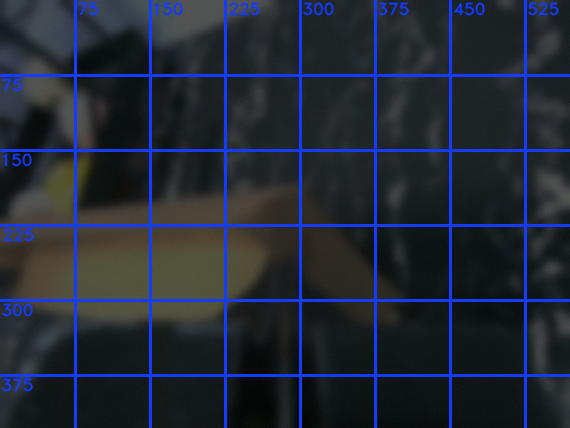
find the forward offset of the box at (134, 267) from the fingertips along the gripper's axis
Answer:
Approximately 0.05 m.
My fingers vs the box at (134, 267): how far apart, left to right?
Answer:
Roughly 0.11 m left.
